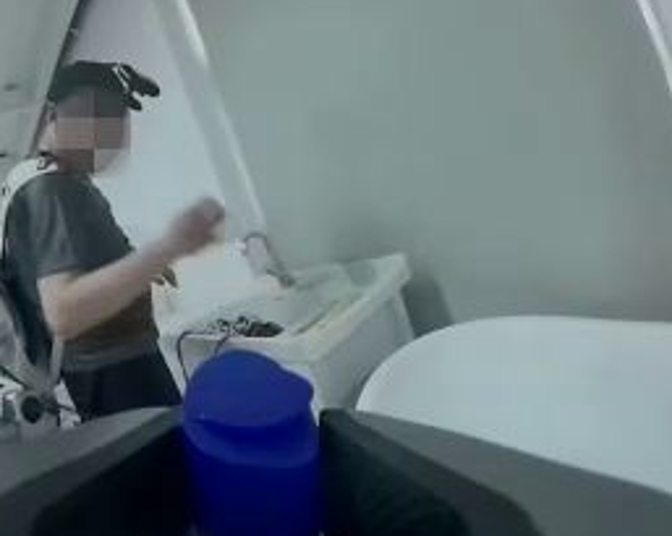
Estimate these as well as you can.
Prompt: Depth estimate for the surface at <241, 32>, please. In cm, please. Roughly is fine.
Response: 145

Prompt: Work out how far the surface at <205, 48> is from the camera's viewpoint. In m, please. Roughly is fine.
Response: 1.61

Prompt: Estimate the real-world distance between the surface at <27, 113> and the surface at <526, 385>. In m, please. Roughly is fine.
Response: 4.19

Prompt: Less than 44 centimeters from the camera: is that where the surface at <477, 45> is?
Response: no

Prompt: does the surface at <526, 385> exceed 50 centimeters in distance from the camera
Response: yes

